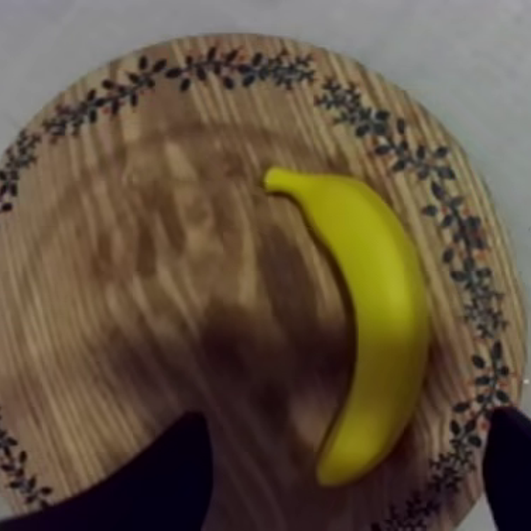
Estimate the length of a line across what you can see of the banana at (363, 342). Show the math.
True size ≈ 13.9 cm
Opposite edges: (334, 176), (384, 456)
Size in pixels = √((384 − 334)² + (456 − 176)²) = 284 px
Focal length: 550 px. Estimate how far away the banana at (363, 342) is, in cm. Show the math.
Depth = focal length × true size ÷ size in pixels = 550 × 13.9 ÷ 284 = 26.9 cm
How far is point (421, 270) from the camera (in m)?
0.271
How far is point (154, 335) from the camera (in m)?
0.283
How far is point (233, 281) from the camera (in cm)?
28.2
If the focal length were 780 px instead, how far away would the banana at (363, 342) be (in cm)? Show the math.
Depth = focal length × true size ÷ size in pixels = 780 × 13.9 ÷ 284 = 38.2 cm
